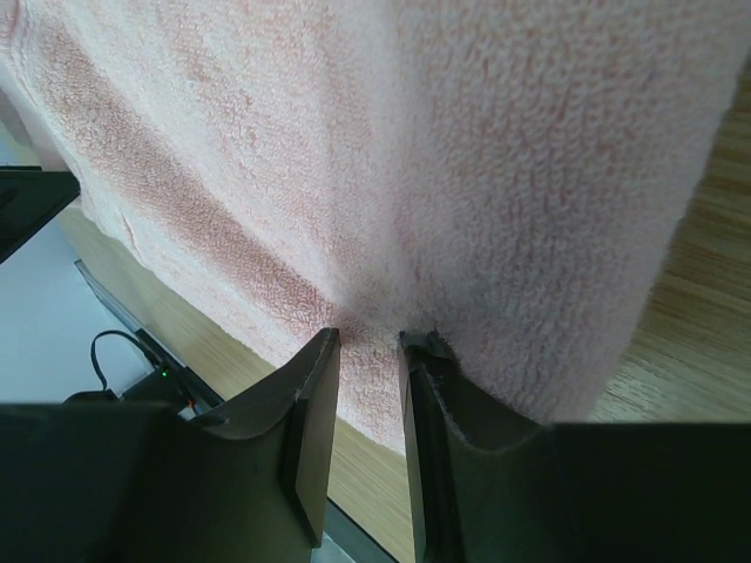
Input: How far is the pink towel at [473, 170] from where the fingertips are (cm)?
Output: 7.7 centimeters
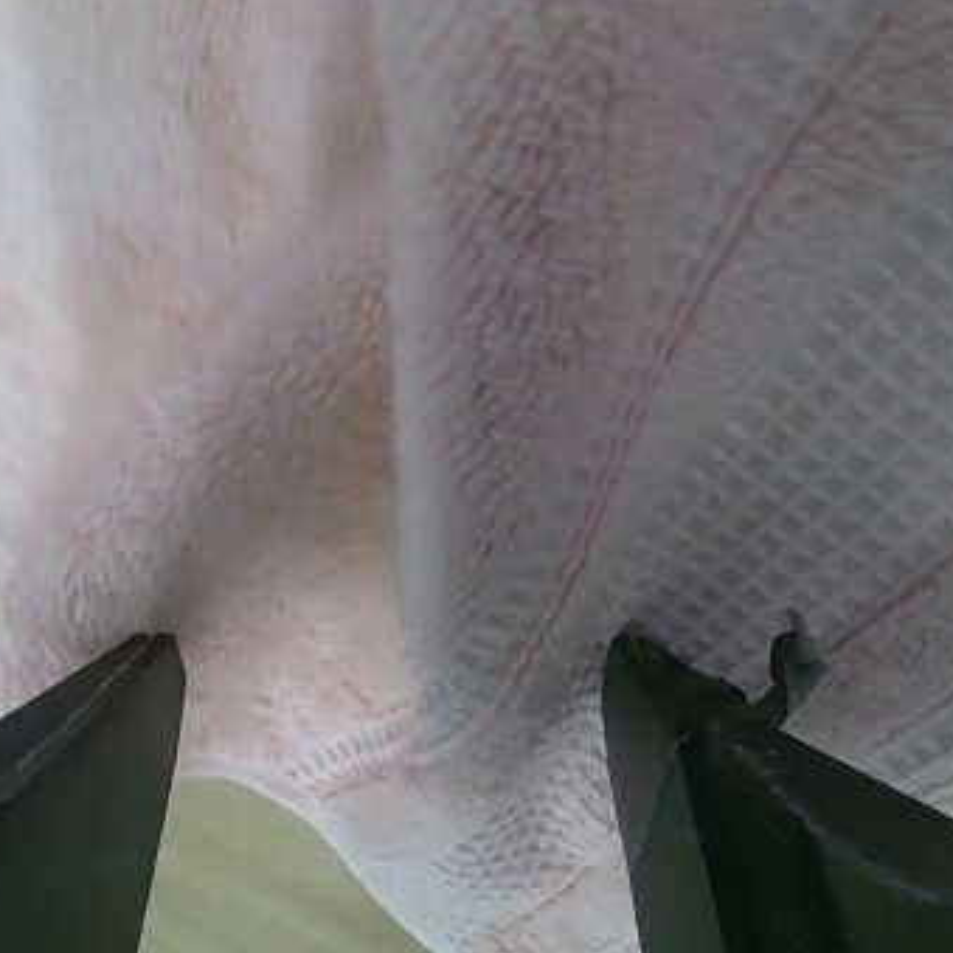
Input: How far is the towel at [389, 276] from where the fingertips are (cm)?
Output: 5.1 centimeters
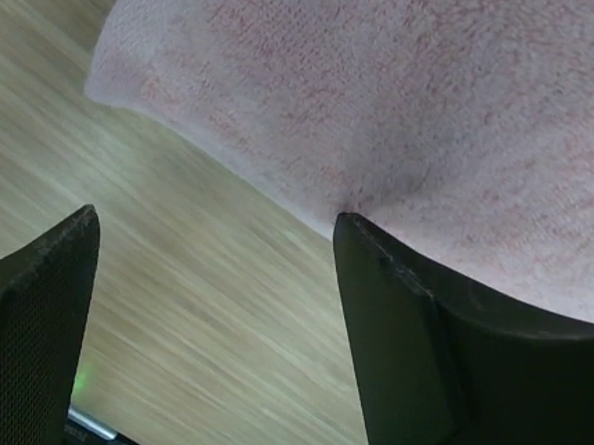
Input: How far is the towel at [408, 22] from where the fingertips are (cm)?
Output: 7.0 centimeters
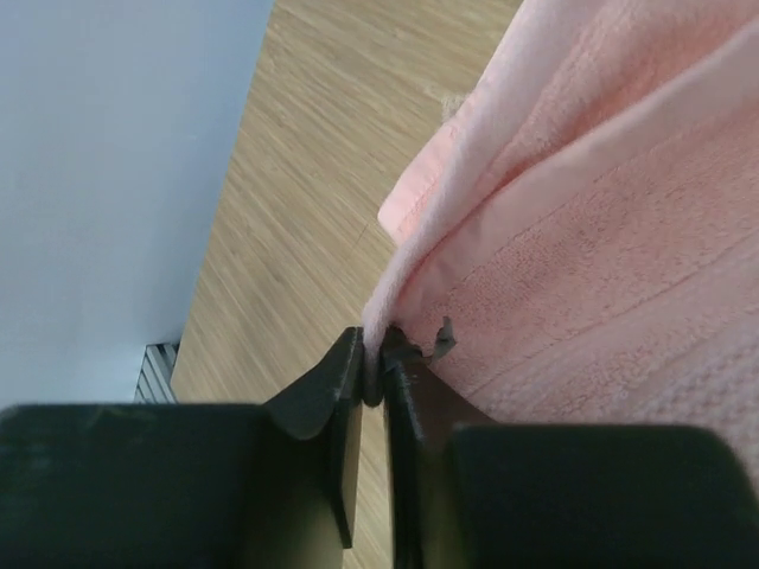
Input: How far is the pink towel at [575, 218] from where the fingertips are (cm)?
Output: 8.1 centimeters
